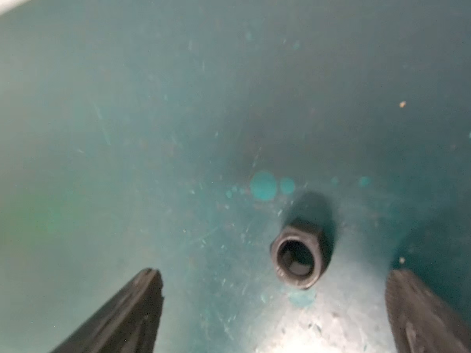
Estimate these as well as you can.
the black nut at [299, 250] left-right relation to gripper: Right
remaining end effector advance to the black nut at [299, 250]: 0.02 meters
